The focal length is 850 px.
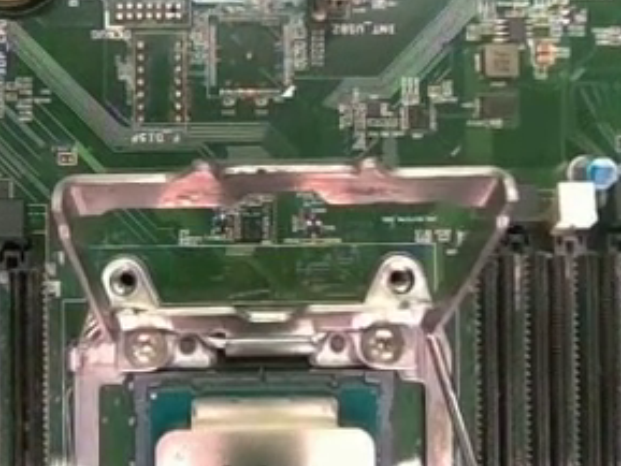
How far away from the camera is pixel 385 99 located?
17.7 centimetres

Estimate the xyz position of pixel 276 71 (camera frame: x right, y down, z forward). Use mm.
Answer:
(-7, -33, 174)

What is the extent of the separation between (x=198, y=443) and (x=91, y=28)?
0.282ft

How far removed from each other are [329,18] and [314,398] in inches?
3.03

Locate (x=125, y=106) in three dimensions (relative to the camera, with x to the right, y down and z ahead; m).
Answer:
(-0.038, -0.026, 0.171)

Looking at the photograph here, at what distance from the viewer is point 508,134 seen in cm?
18.0

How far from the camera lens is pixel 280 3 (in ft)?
0.571

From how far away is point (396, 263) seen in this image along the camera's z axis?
0.177 metres

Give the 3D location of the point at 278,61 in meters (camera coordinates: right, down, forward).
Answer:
(-0.007, -0.036, 0.174)

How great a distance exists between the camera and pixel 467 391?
0.585ft

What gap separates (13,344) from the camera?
168 mm

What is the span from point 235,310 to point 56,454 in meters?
0.046

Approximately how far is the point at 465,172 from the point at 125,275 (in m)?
0.073

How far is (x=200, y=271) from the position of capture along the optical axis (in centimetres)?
17.3

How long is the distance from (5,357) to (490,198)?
10.4cm

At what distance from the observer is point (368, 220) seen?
6.92 inches

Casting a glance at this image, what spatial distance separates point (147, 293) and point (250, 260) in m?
0.022

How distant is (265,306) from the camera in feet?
0.569
